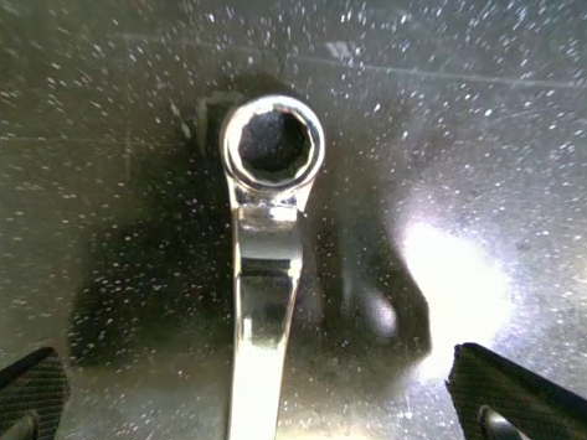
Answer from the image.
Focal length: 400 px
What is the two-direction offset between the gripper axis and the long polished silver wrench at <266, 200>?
3 mm right, 39 mm up
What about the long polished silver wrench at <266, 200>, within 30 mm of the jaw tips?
no
